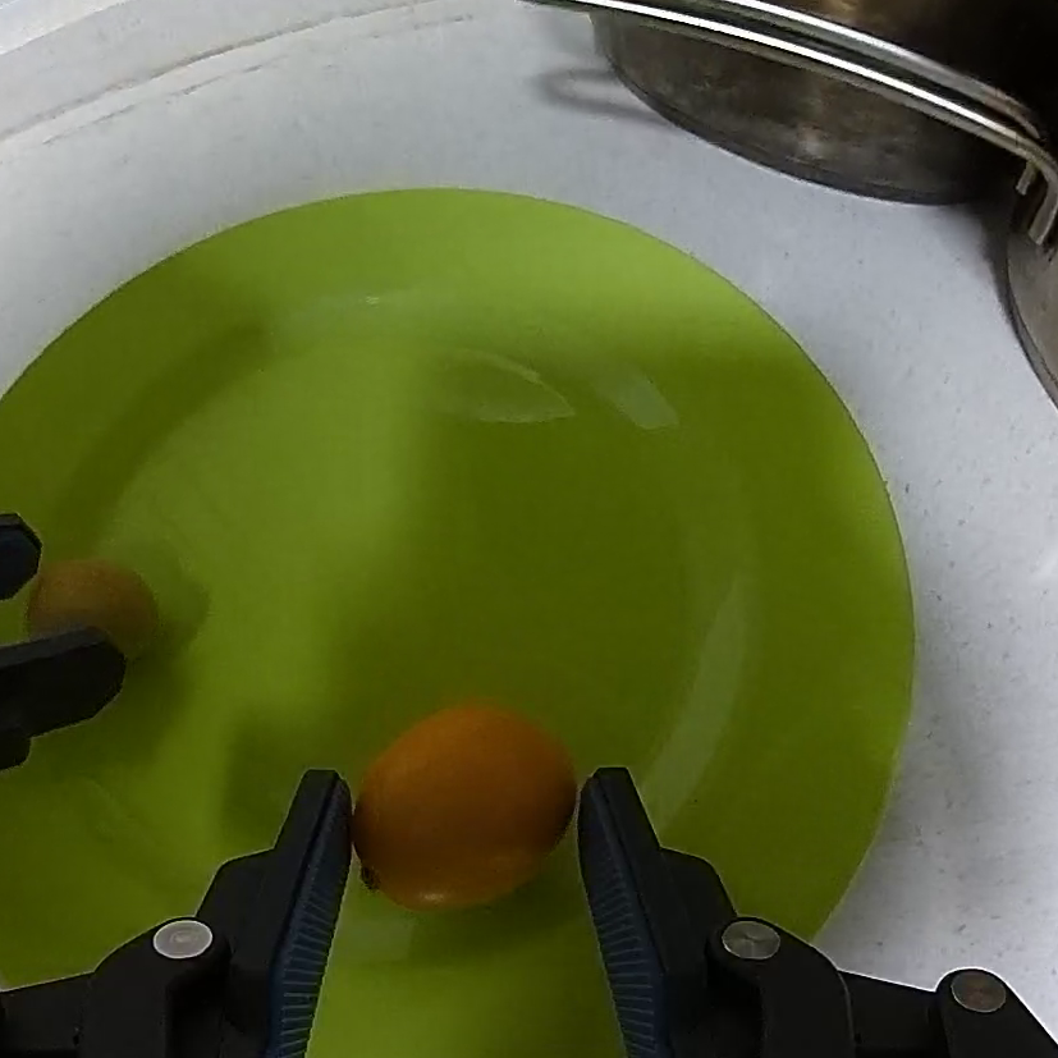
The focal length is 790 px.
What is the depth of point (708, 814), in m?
0.134
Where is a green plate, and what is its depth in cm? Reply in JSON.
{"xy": [774, 493], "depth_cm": 15.9}
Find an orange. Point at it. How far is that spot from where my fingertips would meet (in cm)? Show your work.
Where the fingertips would meet: at (470, 795), depth ≈ 12.9 cm
Orange: at (463, 825), depth ≈ 11.4 cm
Forward = object depth - fingertip depth = 11.4 - 12.9 = -1.5 cm
Right of the fingertips ≈ -0.1 cm
Down from the fingertips ≈ 0.0 cm
Total distance = sqrt(forward^2 + right^2 + down^2) = sqrt((-1.5)^2 + (-0.1)^2 + 0.0^2) = 1.5 cm
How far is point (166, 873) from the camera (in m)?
0.139
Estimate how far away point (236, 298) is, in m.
0.196
